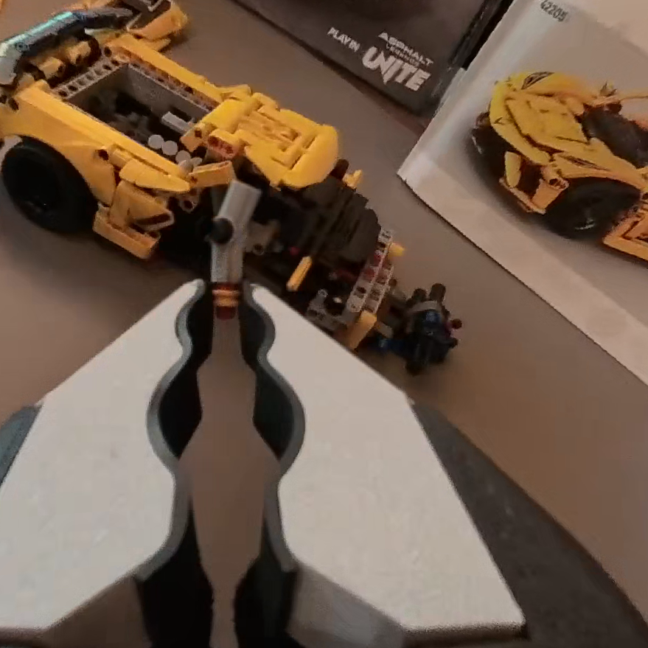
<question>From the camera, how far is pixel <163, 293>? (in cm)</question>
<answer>29.1 cm</answer>
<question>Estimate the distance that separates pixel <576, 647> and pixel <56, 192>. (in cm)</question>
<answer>27.8 cm</answer>
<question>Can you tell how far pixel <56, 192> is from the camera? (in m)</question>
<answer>0.273 m</answer>
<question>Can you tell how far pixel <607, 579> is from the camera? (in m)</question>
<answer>0.074 m</answer>
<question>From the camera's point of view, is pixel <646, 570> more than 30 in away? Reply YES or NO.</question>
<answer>NO</answer>
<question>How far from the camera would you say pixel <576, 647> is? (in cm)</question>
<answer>6.5 cm</answer>
